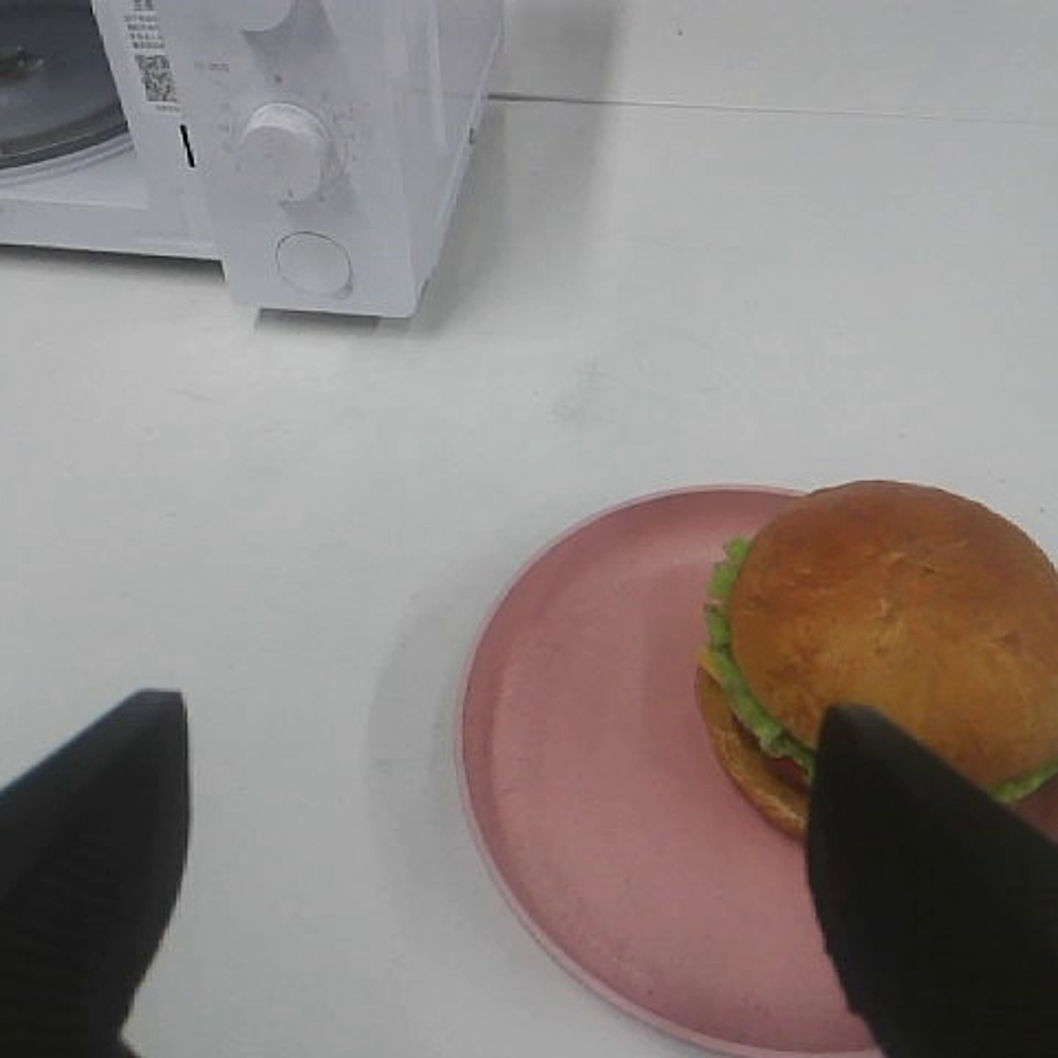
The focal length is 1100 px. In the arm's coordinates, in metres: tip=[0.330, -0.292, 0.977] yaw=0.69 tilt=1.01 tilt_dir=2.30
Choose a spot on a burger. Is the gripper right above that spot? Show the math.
Burger: at (898, 631)
Where the gripper would land: below the image
Offset right in the image ≈ 0.102 m
Offset up in the image ≈ 0.104 m
Image right, in the arm's axes = (cos(yaw), sin(yaw)) = (cos(0.69), sin(0.69)) = (0.771, 0.637)
Image up, in the arm's axes = (-sin(yaw), cos(yaw)) = (-0.637, 0.771)
Move = offset right * image right + offset up * image up = 0.102 * (0.771, 0.637) + 0.104 * (-0.637, 0.771) = (0.012, 0.145) m
New position = tip + move = (0.330, -0.292) + (0.012, 0.145) = (0.342, -0.147) m
Distance to move = sqrt(0.012^2 + 0.145^2) = 0.145 m
Lined up (within 0.02 m)? 0.145 >= 0.02, so no
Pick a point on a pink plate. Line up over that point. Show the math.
Pink plate: at (576, 752)
Where the gripper would land: below the image
Offset right in the image ≈ 0.014 m
Offset up in the image ≈ 0.111 m
Image right, in the arm's axes = (cos(yaw), sin(yaw)) = (cos(0.69), sin(0.69)) = (0.771, 0.637)
Image up, in the arm's axes = (-sin(yaw), cos(yaw)) = (-0.637, 0.771)
Move = offset right * image right + offset up * image up = 0.014 * (0.771, 0.637) + 0.111 * (-0.637, 0.771) = (-0.060, 0.094) m
New position = tip + move = (0.330, -0.292) + (-0.060, 0.094) = (0.270, -0.198) m
Distance to move = sqrt((-0.060)^2 + 0.094^2) = 0.112 m
Already lined up (within 0.02 m)? 0.112 >= 0.02, so no
